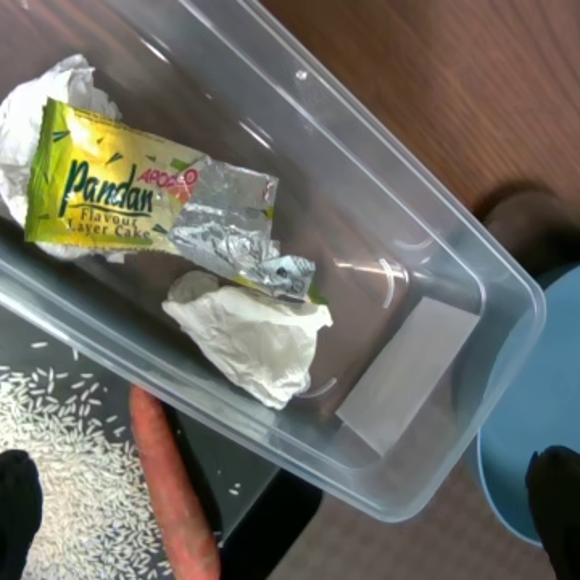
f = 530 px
Up or down in the image: which way must the white tissue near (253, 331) move to reach the yellow-green snack wrapper?
Options: up | down
=> up
Moving the white tissue horizontally to reach the yellow-green snack wrapper: right or left?
Options: right | left
=> left
Is the yellow-green snack wrapper wider than a width of 14 cm?
Options: Yes | No
=> No
